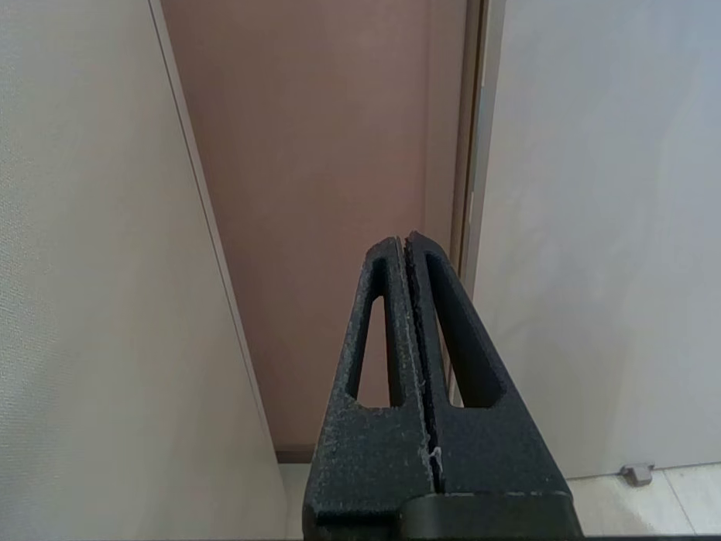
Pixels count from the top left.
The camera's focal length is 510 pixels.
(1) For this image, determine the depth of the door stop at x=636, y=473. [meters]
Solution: Around 0.844 m.
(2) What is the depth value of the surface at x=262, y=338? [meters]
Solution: Around 0.794 m.
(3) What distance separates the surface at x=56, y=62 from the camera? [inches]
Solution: Around 11.3 in.
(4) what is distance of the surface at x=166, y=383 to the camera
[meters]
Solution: Around 0.417 m.
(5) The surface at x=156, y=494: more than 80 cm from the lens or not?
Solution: No.
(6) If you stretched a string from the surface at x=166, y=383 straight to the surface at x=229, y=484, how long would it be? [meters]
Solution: Around 0.213 m.
